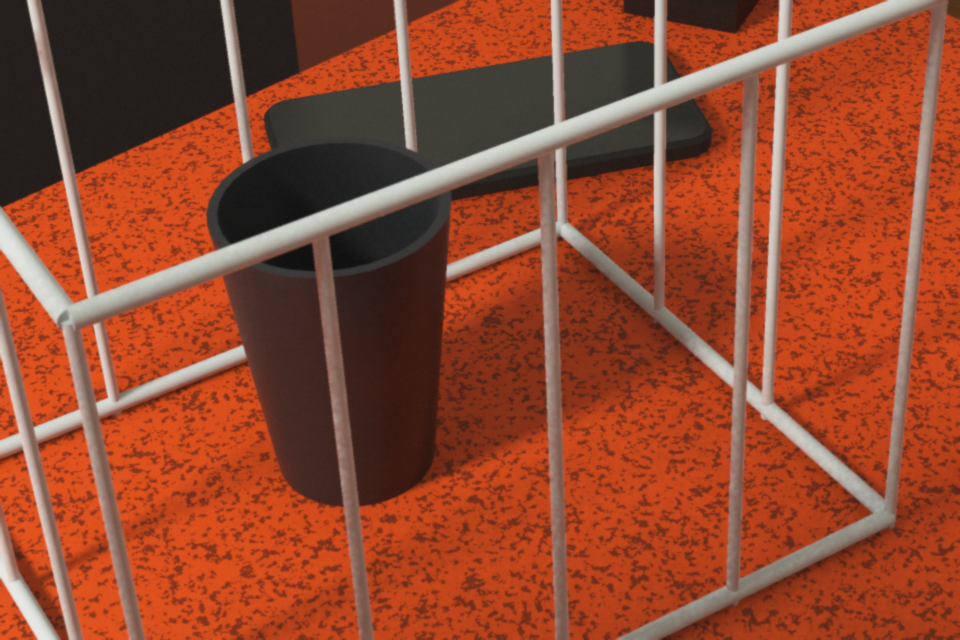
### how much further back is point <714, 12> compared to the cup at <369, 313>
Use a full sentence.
From the camera, point <714, 12> is more distant than the cup at <369, 313> by 25.3 centimetres.

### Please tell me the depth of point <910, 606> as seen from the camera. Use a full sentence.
Looking through the camera, point <910, 606> is about 57.9 centimetres away.

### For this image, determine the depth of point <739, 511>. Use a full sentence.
The z-distance from the camera to point <739, 511> is 56.0 centimetres.

